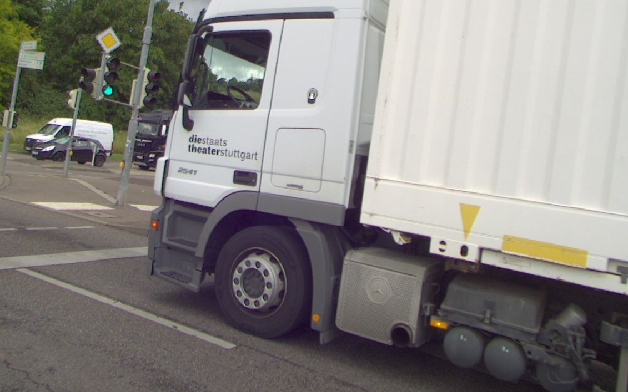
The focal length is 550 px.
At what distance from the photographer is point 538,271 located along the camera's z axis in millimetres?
3801

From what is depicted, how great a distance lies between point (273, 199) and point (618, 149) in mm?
2531

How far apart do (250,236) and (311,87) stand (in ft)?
5.23

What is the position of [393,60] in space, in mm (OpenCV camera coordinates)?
(647, -1066, 4461)

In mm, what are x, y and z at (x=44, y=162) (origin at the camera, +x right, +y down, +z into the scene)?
(-12257, -1470, 24066)

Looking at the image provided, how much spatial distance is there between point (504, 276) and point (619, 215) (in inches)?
31.3

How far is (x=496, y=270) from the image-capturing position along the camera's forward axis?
12.8 feet

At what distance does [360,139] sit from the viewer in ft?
14.2

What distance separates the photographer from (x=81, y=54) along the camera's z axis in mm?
53016

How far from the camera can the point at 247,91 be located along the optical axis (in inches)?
204

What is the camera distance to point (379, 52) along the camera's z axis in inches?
170

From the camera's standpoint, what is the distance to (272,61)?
642 cm

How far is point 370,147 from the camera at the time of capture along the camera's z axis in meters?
4.33

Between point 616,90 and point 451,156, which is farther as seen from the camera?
point 451,156

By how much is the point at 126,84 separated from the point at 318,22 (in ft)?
174

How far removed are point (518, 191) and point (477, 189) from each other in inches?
10.3

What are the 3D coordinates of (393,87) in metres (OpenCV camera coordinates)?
(0.65, -0.86, 4.48)

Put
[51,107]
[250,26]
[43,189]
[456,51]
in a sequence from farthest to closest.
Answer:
1. [51,107]
2. [43,189]
3. [250,26]
4. [456,51]

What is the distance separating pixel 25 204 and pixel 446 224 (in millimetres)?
9347

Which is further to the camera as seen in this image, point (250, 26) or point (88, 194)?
point (88, 194)

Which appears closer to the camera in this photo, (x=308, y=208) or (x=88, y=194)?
(x=308, y=208)

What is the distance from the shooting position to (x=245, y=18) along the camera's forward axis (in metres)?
4.89

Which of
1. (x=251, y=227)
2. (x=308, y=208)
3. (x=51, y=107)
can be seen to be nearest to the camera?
(x=308, y=208)
